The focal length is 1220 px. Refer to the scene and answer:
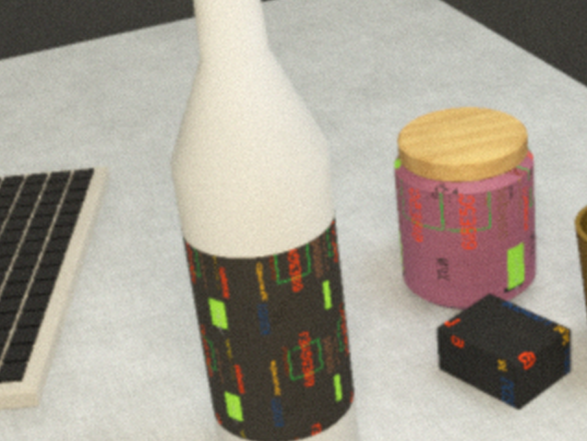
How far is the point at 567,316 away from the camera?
761 mm

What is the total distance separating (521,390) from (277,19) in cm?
71.2

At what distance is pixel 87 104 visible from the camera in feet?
3.785

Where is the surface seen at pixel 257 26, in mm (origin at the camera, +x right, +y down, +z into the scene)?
(-16, -87, 547)

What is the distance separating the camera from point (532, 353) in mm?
680

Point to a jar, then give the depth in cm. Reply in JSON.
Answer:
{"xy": [466, 205], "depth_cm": 73.7}

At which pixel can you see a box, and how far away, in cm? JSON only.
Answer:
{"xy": [504, 351], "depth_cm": 68.4}

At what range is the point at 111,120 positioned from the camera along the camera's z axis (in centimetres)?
111.3

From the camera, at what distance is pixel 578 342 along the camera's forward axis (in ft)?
2.416

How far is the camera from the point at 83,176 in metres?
0.978

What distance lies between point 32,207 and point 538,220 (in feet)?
1.249

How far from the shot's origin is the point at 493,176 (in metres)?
0.734

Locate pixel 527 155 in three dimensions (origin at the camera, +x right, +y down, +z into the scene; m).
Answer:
(0.146, -0.040, 0.759)

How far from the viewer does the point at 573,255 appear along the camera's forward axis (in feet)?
2.700
